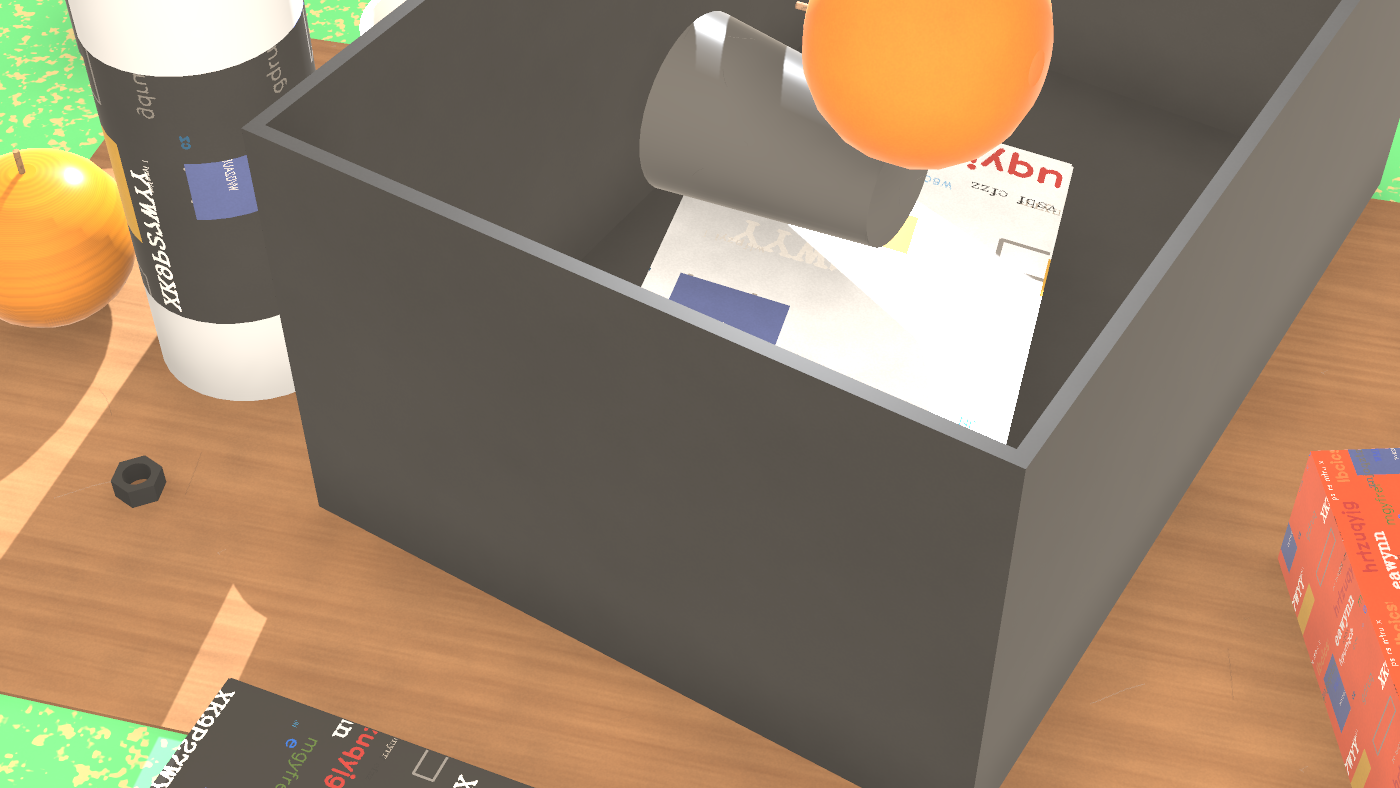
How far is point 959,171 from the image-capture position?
0.788m

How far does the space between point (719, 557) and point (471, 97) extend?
19.7 centimetres

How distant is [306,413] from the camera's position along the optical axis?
2.264 ft

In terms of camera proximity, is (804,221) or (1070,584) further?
(804,221)

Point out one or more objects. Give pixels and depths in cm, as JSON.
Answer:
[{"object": "cup", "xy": [763, 139], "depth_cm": 69.9}]

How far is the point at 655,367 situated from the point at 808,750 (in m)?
0.152

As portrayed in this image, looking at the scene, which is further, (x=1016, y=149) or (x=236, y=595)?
(x=1016, y=149)

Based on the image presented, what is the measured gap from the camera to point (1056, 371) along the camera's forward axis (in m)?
0.769

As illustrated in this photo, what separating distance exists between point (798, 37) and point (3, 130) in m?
0.353

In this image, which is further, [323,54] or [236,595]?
[323,54]

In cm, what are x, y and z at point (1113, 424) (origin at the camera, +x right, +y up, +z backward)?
(11.8, -0.9, -57.7)

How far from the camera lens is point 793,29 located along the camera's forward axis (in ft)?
2.972

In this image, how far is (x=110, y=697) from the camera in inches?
26.27

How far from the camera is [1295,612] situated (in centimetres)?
68.9

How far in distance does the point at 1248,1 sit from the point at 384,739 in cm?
46.3

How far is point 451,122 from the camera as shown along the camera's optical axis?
2.279 ft

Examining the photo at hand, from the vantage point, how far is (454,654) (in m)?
0.679

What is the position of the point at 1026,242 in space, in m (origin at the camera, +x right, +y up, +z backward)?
(0.123, 0.057, -0.764)
